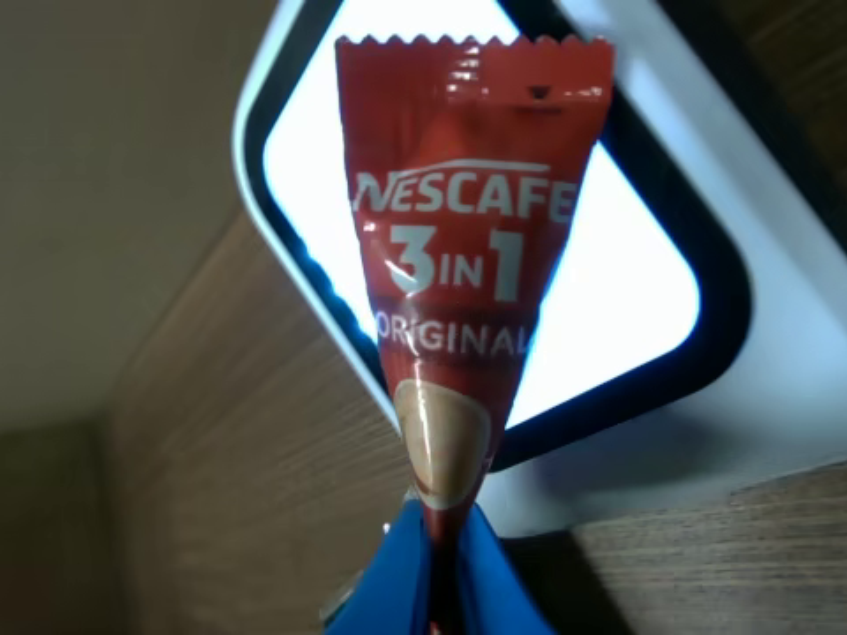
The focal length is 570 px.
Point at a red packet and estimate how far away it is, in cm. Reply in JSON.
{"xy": [473, 117], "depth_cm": 7.7}
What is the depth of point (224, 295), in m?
0.384
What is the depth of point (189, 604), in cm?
49.2
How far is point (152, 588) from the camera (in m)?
0.588
